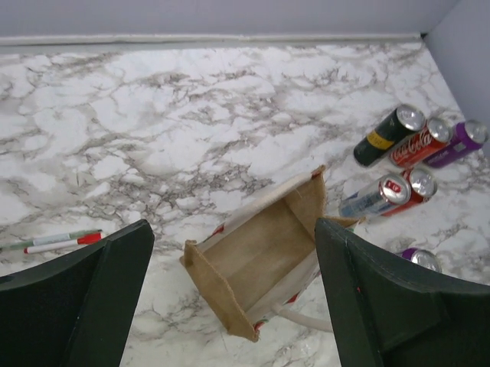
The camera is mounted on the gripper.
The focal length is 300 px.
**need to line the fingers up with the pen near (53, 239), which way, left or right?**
Left.

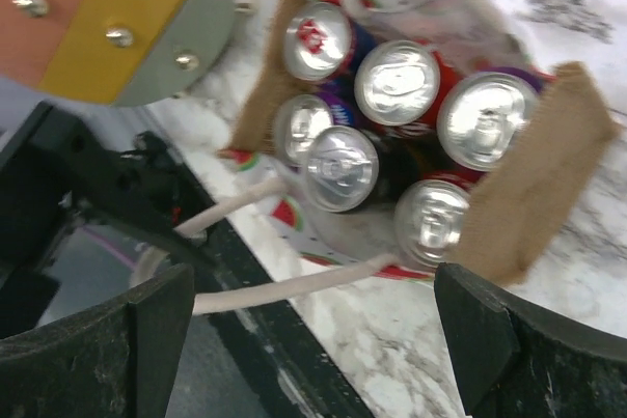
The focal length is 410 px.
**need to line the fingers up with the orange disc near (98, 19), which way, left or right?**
Left.

